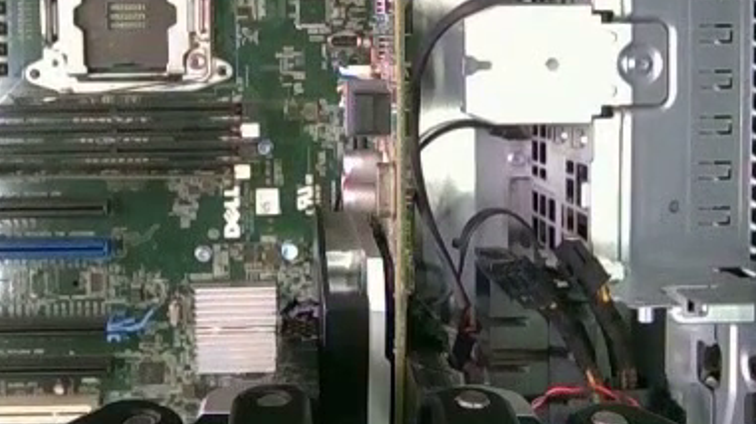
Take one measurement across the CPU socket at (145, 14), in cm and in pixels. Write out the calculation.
True size ≈ 8.5 cm
Edge pixels: (41, 17), (212, 13)
Size in the image = √((212 - 41)² + (17 - 13)²) = 171 px
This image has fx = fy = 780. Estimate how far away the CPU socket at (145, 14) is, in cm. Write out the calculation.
Distance = focal length · true size / size in the image = 780 · 8.5 / 171 = 38.8 cm
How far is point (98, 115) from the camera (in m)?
0.390
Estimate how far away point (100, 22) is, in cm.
38.9
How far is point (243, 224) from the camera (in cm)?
39.7
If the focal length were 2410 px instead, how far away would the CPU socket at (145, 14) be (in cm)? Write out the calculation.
Distance = focal length · true size / size in the image = 2410 · 8.5 / 171 = 119.8 cm
